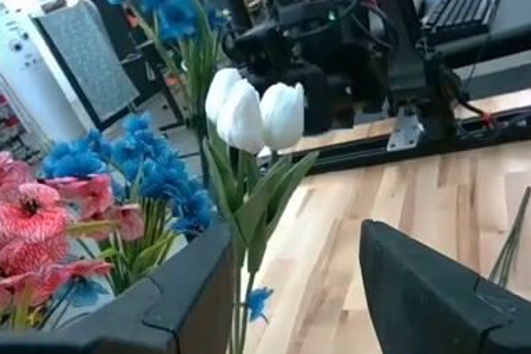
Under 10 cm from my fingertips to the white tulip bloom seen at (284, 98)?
No

